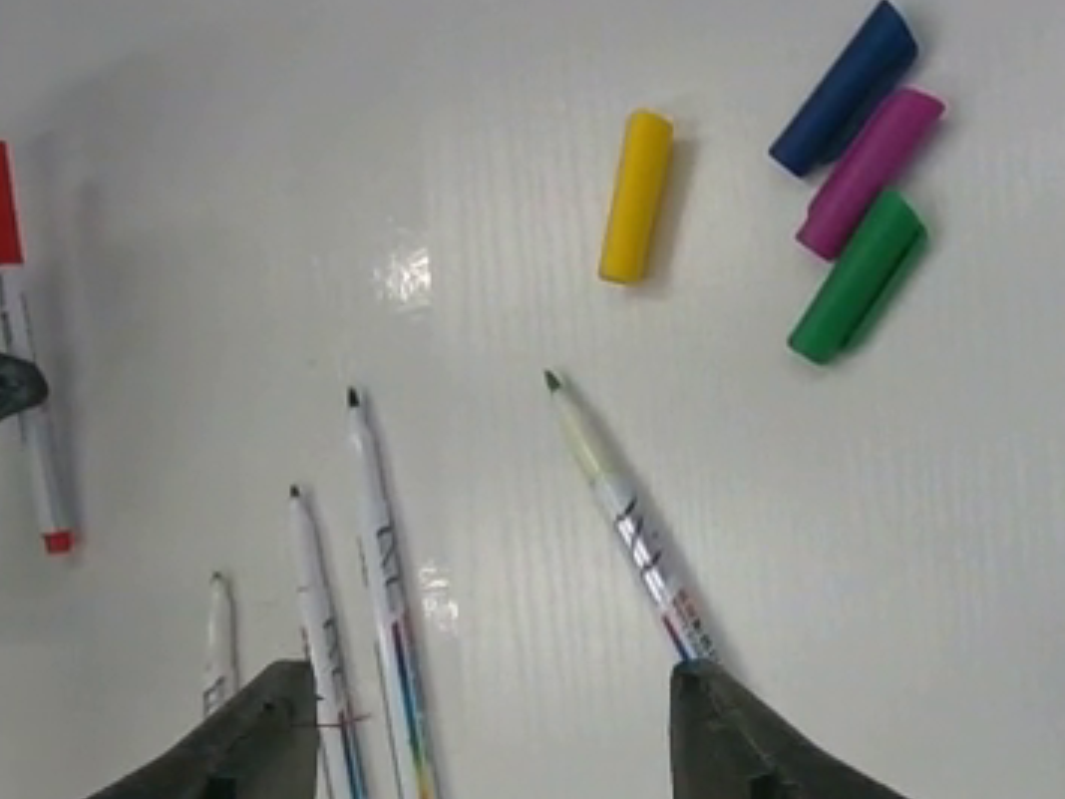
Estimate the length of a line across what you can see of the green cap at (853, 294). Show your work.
Real span ≈ 3.9 cm
Opposite edges: (811, 358), (911, 209)
Span in pixels = √((911 - 811)² + (358 - 209)²) = 179 px
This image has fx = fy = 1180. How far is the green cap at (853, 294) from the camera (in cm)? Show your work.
Distance = focal length · real span / span in pixels = 1180 · 3.9 / 179 = 25.7 cm
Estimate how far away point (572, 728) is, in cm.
31.7
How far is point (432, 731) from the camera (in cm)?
34.0
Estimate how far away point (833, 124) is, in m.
0.274
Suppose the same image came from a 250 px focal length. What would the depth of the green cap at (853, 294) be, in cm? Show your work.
Distance = focal length · real span / span in pixels = 250 · 3.9 / 179 = 5.4 cm
